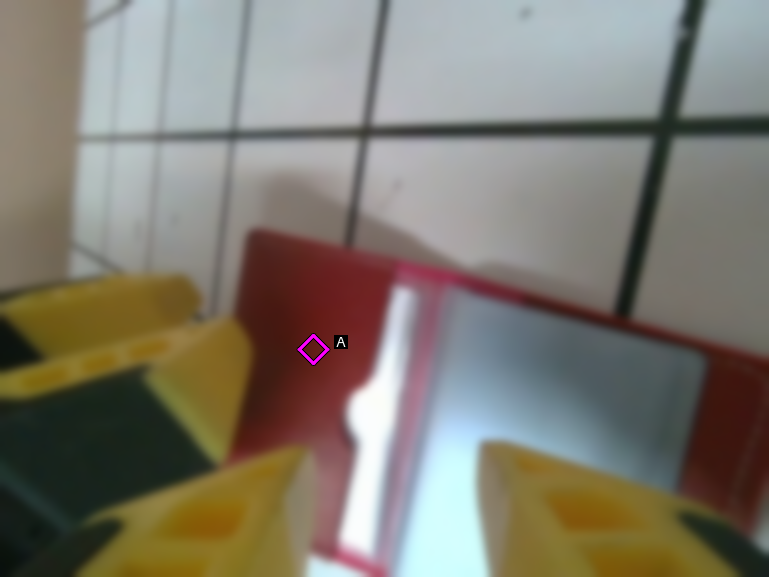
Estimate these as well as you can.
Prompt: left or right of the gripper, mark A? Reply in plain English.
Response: With respect to the fingers, mark A is located on the left.

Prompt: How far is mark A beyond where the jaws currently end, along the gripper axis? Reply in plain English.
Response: Ignoring sideways offset, mark A is ahead of the fingertips along the tool axis by 6.1 cm.

